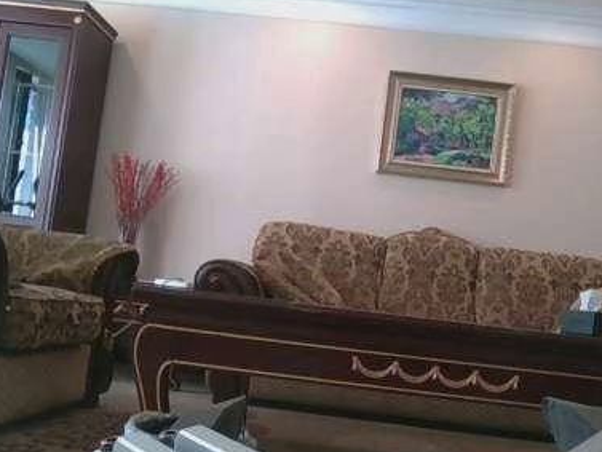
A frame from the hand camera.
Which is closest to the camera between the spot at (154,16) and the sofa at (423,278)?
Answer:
The sofa at (423,278)
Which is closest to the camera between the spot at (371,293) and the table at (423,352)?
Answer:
The table at (423,352)
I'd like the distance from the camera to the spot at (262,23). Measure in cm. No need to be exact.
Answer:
411 cm
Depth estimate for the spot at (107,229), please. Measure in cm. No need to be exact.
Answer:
401 cm
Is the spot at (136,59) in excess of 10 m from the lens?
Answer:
Nope
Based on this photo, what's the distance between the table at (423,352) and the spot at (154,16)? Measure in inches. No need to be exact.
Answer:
131 in
